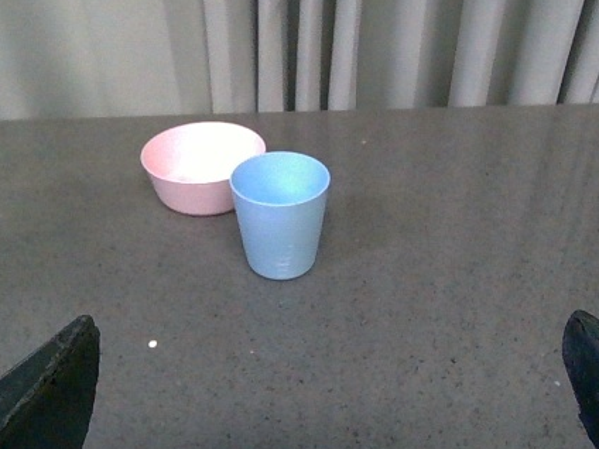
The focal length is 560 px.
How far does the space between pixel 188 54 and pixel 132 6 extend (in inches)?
3.22

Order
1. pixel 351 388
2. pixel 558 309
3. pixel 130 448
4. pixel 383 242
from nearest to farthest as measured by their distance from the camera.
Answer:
pixel 130 448, pixel 351 388, pixel 558 309, pixel 383 242

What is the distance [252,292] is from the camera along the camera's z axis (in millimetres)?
435

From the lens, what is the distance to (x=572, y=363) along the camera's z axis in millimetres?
100

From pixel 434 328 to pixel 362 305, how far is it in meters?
0.054

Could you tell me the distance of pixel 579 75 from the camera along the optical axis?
2.285ft

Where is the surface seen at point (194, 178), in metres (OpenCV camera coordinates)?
(-0.108, -0.047, 0.573)

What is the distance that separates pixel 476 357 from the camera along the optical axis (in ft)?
1.268

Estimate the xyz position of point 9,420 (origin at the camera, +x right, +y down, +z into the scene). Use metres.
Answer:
(-0.037, 0.025, 0.072)

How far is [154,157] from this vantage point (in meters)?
0.544

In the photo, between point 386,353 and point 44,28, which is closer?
point 386,353

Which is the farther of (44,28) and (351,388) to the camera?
(44,28)

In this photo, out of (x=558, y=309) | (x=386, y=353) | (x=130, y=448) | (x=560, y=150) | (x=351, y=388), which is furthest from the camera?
(x=560, y=150)

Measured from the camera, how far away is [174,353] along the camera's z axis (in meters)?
0.386

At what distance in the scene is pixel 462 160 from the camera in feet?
1.993

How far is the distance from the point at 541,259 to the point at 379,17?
0.347 metres

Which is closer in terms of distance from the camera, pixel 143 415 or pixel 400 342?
pixel 143 415

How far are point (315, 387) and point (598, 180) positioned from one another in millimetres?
391

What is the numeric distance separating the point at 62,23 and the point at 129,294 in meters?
0.385

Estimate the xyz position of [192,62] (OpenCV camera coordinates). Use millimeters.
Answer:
(-128, -194, 664)

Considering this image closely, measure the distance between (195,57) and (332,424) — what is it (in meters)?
0.474

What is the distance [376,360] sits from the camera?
38.4cm

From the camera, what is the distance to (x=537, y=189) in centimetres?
56.1
